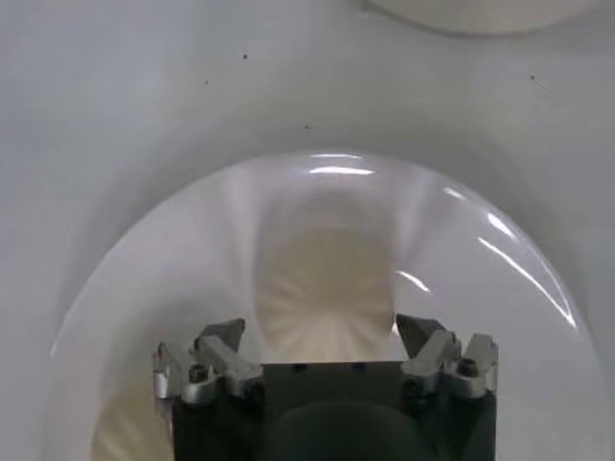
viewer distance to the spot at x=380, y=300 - 24.6 cm
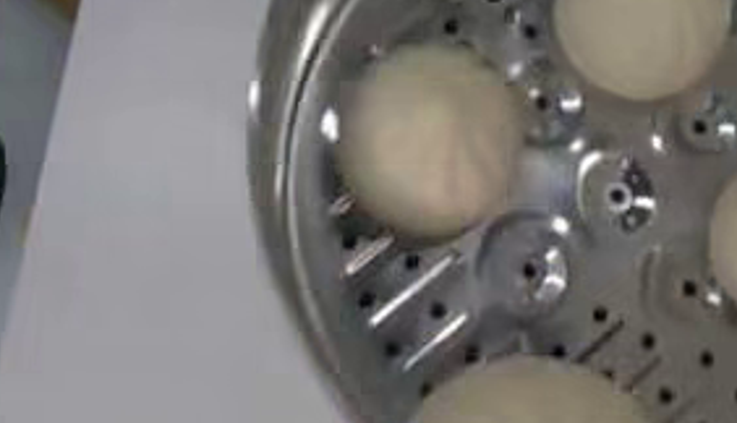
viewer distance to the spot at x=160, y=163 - 53.1 cm
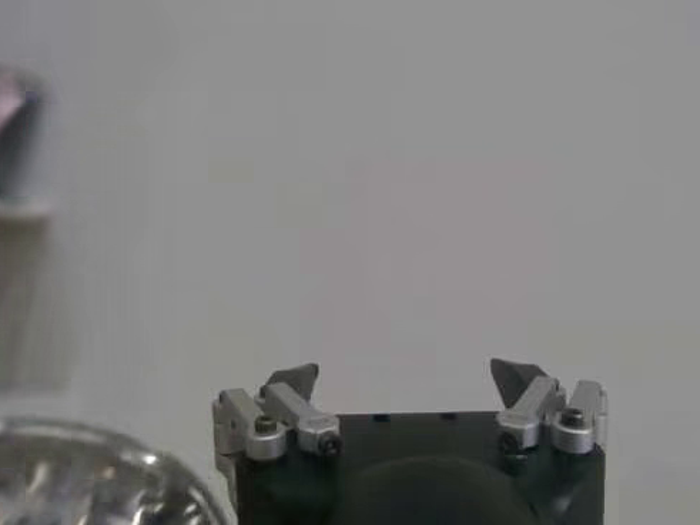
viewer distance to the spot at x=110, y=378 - 46.4 cm
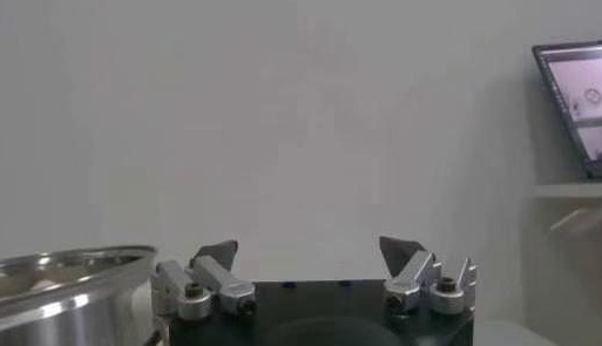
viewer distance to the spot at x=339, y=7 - 68.8 cm
